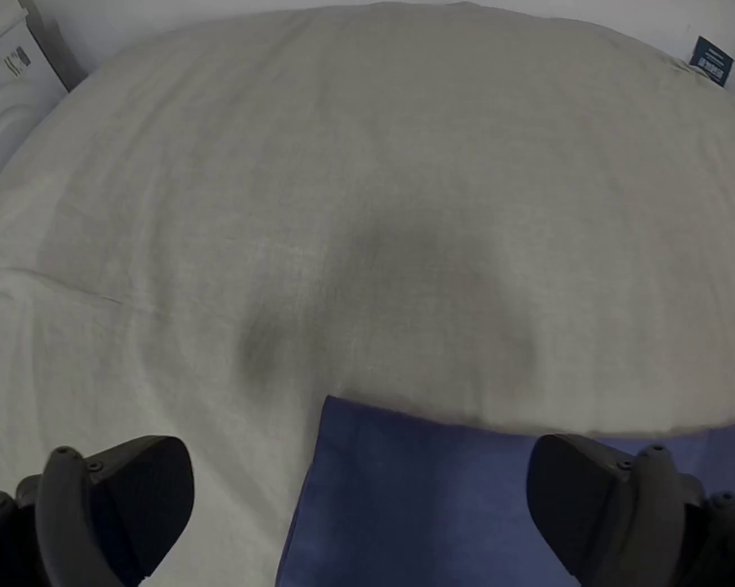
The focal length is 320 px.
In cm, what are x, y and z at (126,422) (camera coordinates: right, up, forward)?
(-15.1, -8.3, 15.2)

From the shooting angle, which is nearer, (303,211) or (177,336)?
(177,336)

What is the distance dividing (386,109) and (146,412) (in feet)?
0.99

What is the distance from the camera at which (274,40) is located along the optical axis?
0.37 meters

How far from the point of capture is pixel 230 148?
24.6 cm

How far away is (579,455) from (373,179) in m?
0.20

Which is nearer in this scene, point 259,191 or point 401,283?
point 401,283

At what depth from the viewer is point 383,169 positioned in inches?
8.68

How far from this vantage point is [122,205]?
229mm

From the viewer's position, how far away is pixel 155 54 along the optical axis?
43.6 centimetres

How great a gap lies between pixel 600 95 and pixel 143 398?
534 mm

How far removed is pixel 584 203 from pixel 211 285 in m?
0.27

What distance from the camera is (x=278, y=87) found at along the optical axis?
0.29m

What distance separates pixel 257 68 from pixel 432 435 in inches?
17.05

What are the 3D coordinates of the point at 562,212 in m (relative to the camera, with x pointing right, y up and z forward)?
(0.140, 0.057, 0.196)

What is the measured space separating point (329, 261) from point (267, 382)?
7.9cm

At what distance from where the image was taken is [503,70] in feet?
0.95

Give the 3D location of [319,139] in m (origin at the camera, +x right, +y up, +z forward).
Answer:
(-0.039, 0.127, 0.241)

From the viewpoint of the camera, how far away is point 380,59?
30.7 cm

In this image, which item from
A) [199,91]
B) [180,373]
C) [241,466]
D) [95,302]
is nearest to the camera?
[241,466]

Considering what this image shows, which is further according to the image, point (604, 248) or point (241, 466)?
point (604, 248)

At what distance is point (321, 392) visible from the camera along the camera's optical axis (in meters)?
0.16

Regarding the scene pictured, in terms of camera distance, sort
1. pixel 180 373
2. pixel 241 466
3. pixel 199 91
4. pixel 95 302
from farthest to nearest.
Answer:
pixel 199 91, pixel 95 302, pixel 180 373, pixel 241 466
